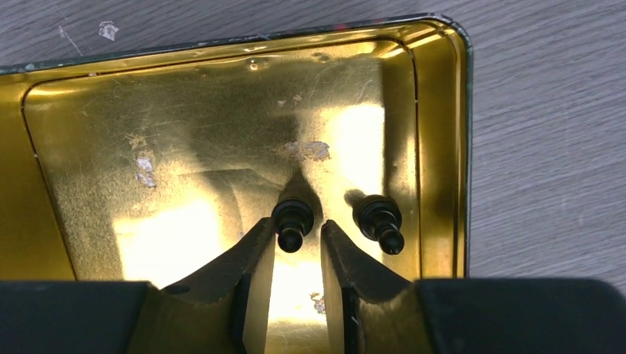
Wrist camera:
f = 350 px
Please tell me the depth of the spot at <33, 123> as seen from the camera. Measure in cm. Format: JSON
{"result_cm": 14.7}
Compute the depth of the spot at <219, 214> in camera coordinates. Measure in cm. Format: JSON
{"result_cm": 16.1}
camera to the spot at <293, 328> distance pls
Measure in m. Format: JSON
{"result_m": 0.176}
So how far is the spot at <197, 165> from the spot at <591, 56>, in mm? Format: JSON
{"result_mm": 177}
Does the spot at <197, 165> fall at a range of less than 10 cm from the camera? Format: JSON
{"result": false}
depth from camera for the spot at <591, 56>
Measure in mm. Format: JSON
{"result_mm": 150}
